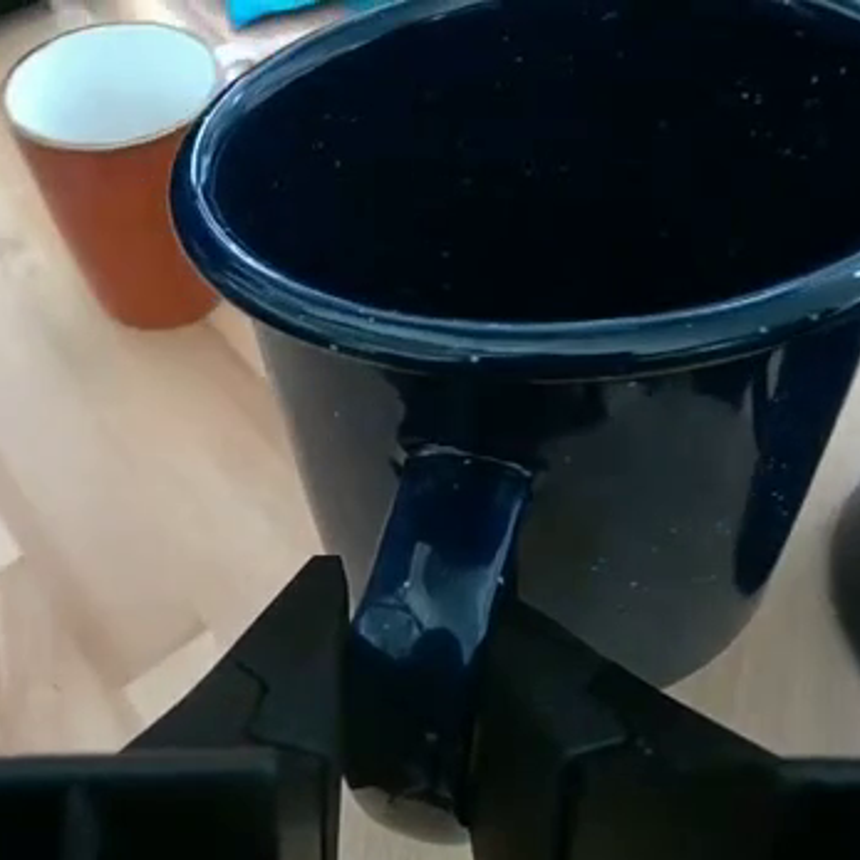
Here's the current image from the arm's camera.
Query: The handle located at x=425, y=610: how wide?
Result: 1.4 cm.
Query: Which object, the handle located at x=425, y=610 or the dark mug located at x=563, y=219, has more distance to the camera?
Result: The dark mug.
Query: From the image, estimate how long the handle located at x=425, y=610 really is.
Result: 4.2 cm.
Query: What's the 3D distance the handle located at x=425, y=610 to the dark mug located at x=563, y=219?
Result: 10.5 cm.
